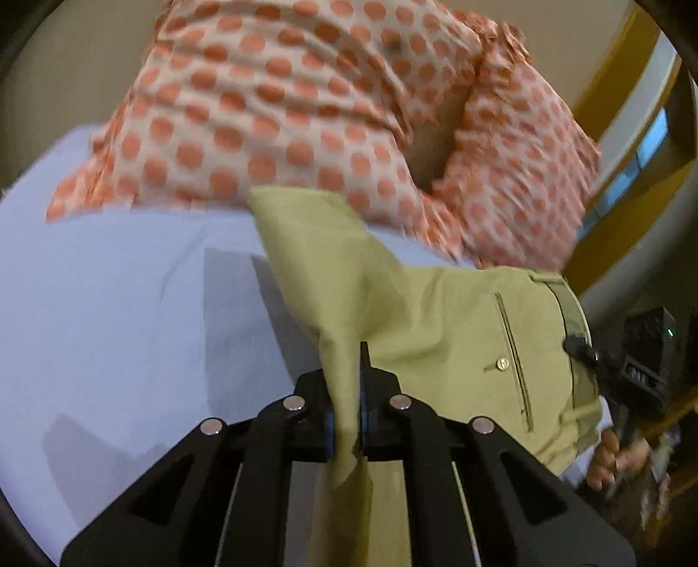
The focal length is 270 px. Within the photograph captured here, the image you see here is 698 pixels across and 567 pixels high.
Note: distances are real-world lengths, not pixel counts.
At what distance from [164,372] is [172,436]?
0.042 m

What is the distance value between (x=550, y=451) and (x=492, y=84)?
1.629 ft

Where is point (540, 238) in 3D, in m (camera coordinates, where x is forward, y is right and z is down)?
(0.380, 0.336, -0.079)

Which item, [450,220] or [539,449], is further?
[450,220]

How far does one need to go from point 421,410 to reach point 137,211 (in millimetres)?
275

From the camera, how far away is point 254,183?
23.5 cm

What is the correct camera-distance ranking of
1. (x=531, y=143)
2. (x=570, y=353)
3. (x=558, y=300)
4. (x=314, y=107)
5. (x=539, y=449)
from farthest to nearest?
(x=531, y=143) → (x=314, y=107) → (x=558, y=300) → (x=570, y=353) → (x=539, y=449)

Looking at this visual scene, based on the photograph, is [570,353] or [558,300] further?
[558,300]

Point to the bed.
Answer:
(113, 314)

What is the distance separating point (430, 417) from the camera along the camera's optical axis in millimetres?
72

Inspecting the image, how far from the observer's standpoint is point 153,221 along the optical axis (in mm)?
194

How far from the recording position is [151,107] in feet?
0.546

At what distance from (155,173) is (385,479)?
0.297 meters

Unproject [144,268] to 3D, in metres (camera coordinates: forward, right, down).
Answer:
(0.168, -0.162, -0.012)

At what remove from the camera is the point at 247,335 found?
0.180 m

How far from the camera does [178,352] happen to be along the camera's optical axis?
148 mm

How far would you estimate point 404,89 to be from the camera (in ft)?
0.941

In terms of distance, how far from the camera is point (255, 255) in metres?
0.225

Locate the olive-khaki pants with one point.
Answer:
(458, 332)
